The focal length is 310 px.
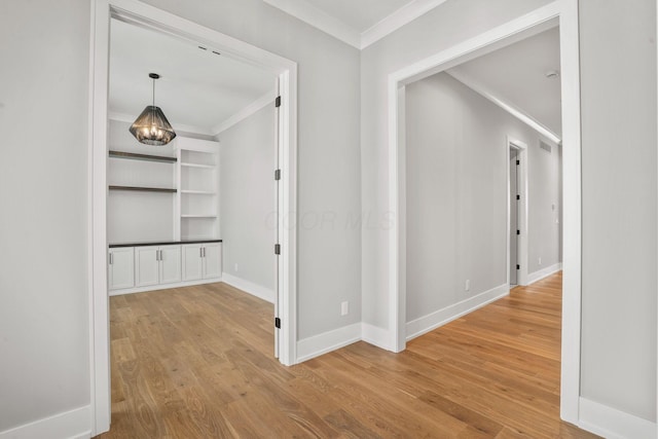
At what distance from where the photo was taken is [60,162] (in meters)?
1.57

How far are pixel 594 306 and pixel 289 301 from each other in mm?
1921

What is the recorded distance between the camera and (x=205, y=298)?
4508 millimetres

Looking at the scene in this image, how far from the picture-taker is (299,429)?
1.69m

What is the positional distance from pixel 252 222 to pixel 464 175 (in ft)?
10.2

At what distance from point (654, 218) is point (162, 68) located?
14.5 ft

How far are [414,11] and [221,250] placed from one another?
477 cm

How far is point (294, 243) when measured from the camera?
2.48 meters

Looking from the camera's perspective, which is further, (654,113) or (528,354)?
(528,354)

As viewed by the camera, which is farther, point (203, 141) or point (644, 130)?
point (203, 141)

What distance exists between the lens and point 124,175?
529 centimetres

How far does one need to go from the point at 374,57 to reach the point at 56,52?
2.31 metres

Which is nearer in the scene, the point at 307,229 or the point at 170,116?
the point at 307,229

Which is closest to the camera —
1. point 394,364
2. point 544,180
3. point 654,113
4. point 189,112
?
point 654,113

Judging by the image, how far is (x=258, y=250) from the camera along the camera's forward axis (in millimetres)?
4684

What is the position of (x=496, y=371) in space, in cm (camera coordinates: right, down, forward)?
(126, 114, 232)

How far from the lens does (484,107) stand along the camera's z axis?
163 inches

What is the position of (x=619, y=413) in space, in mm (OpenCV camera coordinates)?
(1495, 1000, 1593)

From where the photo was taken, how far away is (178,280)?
5234 millimetres

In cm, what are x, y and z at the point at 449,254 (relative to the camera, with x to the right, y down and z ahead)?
(137, 40, 350)

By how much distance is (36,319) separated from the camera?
152cm

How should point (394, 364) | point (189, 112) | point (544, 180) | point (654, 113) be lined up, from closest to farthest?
point (654, 113), point (394, 364), point (189, 112), point (544, 180)

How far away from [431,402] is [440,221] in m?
1.93
